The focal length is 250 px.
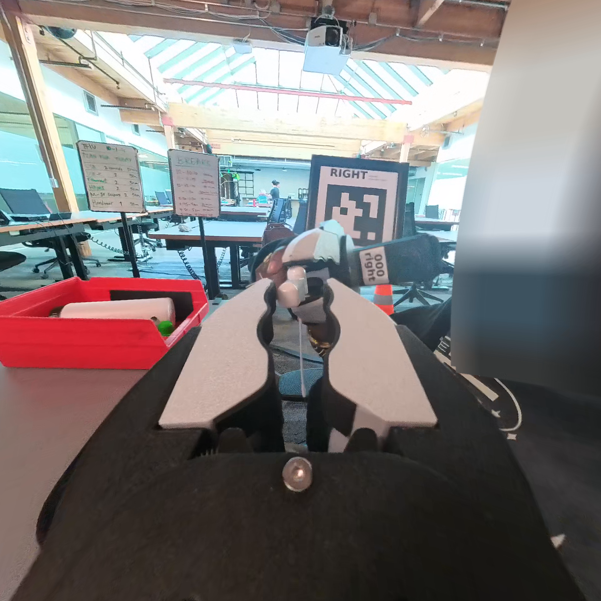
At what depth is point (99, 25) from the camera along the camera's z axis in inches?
120.74

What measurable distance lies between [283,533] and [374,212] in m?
0.680

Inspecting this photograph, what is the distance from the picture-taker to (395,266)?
263mm

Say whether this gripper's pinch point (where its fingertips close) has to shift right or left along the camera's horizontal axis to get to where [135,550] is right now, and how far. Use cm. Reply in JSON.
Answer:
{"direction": "left", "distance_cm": 2.6}

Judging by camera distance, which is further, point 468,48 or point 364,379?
point 468,48

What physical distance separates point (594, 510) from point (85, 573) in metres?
0.262

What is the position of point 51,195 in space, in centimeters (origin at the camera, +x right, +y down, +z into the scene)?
(-443.0, -187.6, 449.2)

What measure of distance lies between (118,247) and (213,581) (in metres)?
5.646

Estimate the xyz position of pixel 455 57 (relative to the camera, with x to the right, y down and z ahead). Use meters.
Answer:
(2.138, -3.344, 3.469)

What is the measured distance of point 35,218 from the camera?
2.155 m

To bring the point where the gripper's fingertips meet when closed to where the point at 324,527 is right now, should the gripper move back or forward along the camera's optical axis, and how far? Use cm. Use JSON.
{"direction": "back", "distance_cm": 10.1}

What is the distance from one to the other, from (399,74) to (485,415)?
6.454 metres

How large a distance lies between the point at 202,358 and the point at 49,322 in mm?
463

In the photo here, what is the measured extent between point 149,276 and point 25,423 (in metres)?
3.391

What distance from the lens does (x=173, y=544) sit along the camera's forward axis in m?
0.041

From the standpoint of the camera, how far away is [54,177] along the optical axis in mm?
3571

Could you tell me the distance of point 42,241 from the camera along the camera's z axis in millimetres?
2763

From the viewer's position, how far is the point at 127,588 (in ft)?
0.122

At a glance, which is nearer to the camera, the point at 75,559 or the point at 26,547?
the point at 75,559

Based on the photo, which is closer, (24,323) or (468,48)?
(24,323)

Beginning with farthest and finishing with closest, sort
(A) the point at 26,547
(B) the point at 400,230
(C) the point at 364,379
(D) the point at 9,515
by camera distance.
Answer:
(B) the point at 400,230, (D) the point at 9,515, (A) the point at 26,547, (C) the point at 364,379

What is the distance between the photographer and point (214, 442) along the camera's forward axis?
0.211ft

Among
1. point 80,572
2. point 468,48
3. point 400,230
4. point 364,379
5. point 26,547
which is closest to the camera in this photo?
point 80,572

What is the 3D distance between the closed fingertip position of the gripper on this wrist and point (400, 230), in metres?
0.580

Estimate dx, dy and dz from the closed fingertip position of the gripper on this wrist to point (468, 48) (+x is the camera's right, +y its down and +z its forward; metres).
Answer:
(2.293, -3.422, 3.293)

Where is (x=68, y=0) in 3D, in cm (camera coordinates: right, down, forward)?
(-267.1, -345.2, 290.1)

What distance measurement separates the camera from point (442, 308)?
13.86 inches
